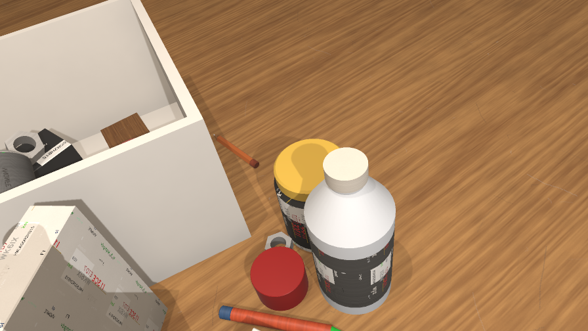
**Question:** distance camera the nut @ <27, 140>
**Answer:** 45.4 cm.

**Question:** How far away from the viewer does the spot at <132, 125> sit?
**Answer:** 51.8 cm.

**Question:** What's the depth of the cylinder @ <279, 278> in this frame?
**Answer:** 36.7 cm.

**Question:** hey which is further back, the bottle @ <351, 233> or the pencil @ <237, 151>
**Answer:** The pencil.

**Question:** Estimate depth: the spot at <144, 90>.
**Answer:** 59.1 cm.

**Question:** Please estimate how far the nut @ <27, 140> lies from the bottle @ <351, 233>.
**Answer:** 38.9 cm.

